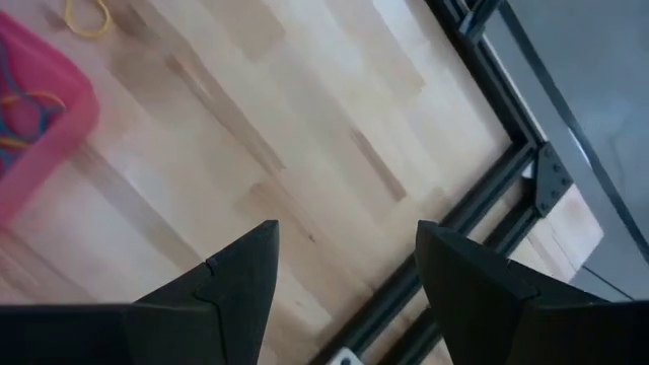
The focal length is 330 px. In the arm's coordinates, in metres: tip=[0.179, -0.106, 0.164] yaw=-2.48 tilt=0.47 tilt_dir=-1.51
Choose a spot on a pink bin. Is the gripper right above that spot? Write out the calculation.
Pink bin: at (44, 71)
Where the gripper would land: (275, 208)
Offset right in the image ~ -0.165 m
Offset up in the image ~ 0.098 m
Image right, in the arm's axes = (cos(yaw), sin(yaw)) = (cos(-2.48), sin(-2.48)) = (-0.789, -0.614)
Image up, in the arm's axes = (-sin(yaw), cos(yaw)) = (0.614, -0.789)
Move = offset right * image right + offset up * image up = -0.165 * (-0.789, -0.614) + 0.098 * (0.614, -0.789) = (0.190, 0.024) m
Goal = tip + move = (0.179, -0.106) + (0.190, 0.024) = (0.369, -0.082) m
Distance to move = sqrt(0.190**2 + 0.024**2) = 0.192 m
Lined up (within 0.02 m)? 0.192 >= 0.02, so no
